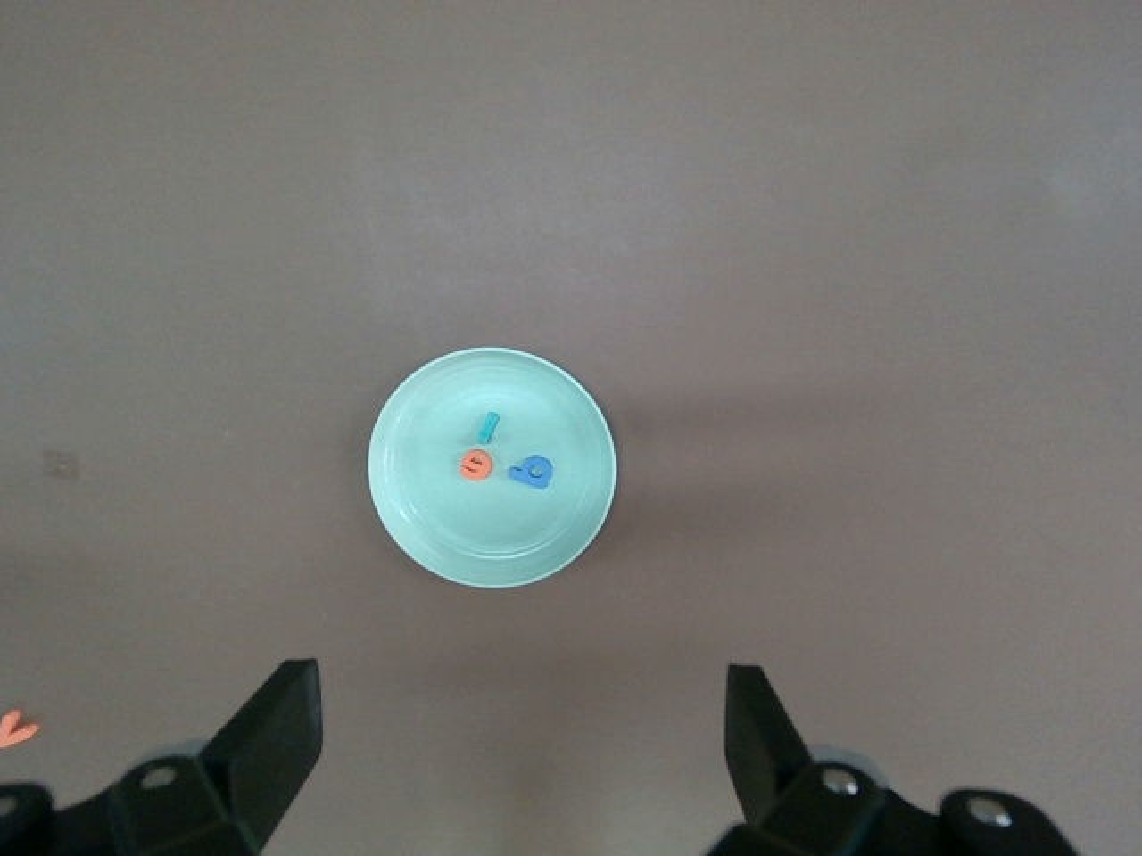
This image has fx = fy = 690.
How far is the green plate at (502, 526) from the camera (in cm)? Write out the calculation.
Actual span ~ 19.7 cm
Opposite edges: (405, 381), (578, 553)
Apparent span = sqrt((578 - 405)**2 + (553 - 381)**2) = 244 px
Distance from the camera = focal length * actual span / apparent span = 690 * 19.7 / 244 = 55.7 cm
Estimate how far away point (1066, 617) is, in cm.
60.5
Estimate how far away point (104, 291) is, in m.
0.548
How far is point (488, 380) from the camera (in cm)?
56.0
